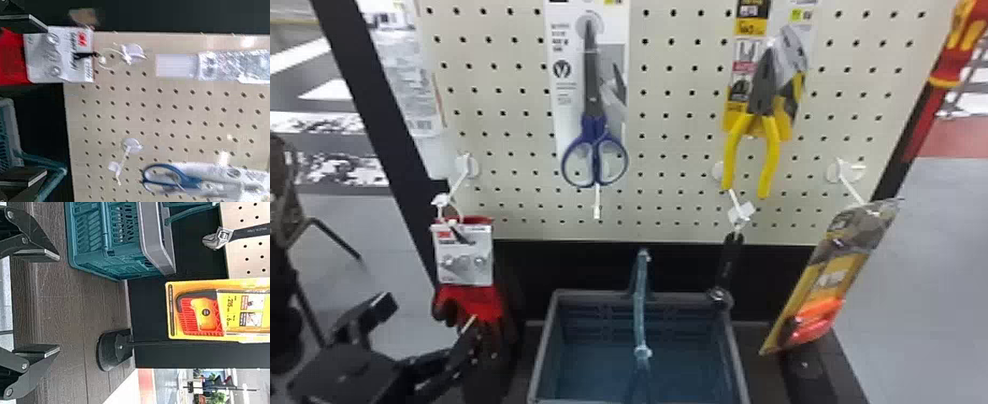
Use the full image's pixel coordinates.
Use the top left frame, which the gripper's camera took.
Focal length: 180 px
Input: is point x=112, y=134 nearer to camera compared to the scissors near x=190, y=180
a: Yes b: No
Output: b
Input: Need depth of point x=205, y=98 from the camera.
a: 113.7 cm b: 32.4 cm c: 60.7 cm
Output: b
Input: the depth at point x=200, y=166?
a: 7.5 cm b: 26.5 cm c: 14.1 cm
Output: b
